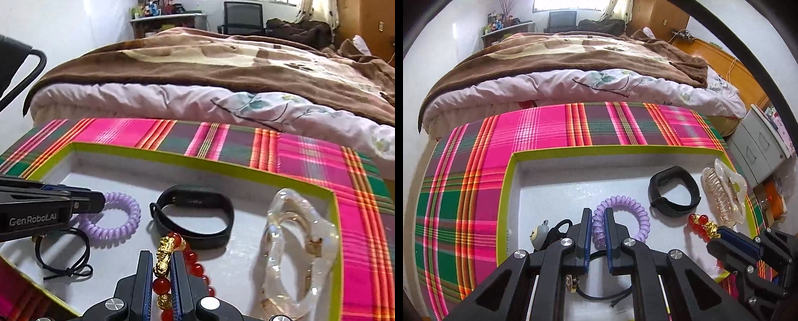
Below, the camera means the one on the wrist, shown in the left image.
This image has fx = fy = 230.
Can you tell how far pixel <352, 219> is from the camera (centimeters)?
18.9
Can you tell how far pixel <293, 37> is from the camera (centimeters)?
188.1
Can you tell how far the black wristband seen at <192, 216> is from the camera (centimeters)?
19.0
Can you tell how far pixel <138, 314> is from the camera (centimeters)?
6.2
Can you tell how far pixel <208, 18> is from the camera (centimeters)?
235.3
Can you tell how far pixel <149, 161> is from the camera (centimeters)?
22.2
